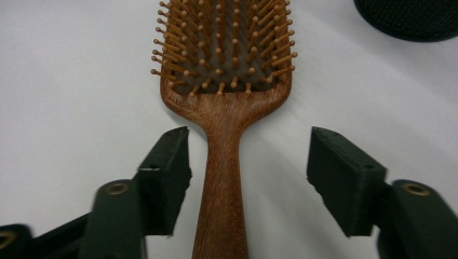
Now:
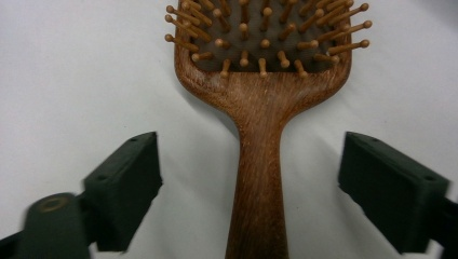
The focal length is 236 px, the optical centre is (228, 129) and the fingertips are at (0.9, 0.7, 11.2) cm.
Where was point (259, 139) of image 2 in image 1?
[221, 142]
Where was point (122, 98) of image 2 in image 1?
[122, 119]
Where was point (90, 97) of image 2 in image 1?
[97, 119]
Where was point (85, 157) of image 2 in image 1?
[93, 164]
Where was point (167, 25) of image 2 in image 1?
[153, 63]
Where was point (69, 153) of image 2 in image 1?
[81, 162]
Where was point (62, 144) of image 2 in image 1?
[75, 155]
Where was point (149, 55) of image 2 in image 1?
[143, 86]
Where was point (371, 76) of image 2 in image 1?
[313, 92]
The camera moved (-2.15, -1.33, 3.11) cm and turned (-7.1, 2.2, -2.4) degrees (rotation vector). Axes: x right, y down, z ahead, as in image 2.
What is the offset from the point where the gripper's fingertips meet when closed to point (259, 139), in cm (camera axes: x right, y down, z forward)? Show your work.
Match in image 1: (221, 142)
Lens distortion: small
Without the rotation = (221, 142) rotated by (7.1, -2.2, 2.4) degrees = (212, 112)
Parallax in x = 212 − 259 = -47 px
Pixels from centre = 212 − 228 = -16 px
Depth = (focal length × move right − pixels from centre × move ahead) / parallax = (236 × (-2.15) − (-16) × 3.11) / (-47) = (-507.4 − (-49.76)) / (-47) = -457.64 / (-47) = 9.7 cm
Right of the camera = (x − centre x) × depth / focal length = (259 − 228) × 9.7 / 236 = 1.3 cm
Down from the camera = (y − centre y) × depth / focal length = (139 − 129) × 9.7 / 236 = 0.4 cm
From the fingertips = (right, down, depth) − fingertips = (1.3, 0.4, 9.7) − (0.9, 0.7, 11.2) = (0.4, -0.3, -1.5) cm
If I closed now, would that point be between the fingertips? yes
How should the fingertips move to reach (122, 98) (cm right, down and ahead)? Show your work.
Match in image 1: (122, 119)
Lens distortion: small
Without the rotation = (122, 119) rotated by (7.1, -2.2, 2.4) degrees = (110, 84)
Parallax in y = 84 − 98 = -14 px
Pixels from centre = 84 − 129 = -45 px
Depth = (focal length × move down − pixels from centre × move ahead) / parallax = (236 × (-1.33) − (-45) × 3.11) / (-14) = (-313.88 − (-139.95)) / (-14) = -173.93 / (-14) = 12.4 cm
Right of the camera = (x − centre x) × depth / focal length = (122 − 228) × 12.4 / 236 = -5.6 cm
Down from the camera = (y − centre y) × depth / focal length = (98 − 129) × 12.4 / 236 = -1.6 cm
From the fingertips = (right, down, depth) − fingertips = (-5.6, -1.6, 12.4) − (0.9, 0.7, 11.2) = (-6.5, -2.3, 1.2) cm
If I closed now, would that point be between the fingertips? no
